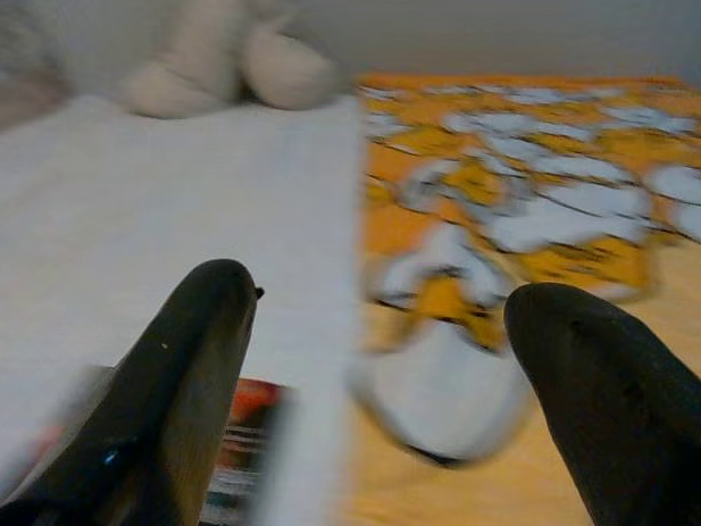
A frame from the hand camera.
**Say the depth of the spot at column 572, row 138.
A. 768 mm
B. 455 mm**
A

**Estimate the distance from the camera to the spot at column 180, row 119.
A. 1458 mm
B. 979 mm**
B

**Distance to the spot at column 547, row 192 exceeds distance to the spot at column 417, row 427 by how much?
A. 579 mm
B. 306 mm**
B

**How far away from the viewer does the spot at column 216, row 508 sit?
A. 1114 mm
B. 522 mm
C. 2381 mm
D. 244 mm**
D

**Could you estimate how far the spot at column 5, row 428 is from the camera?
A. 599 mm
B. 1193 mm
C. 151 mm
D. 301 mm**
D

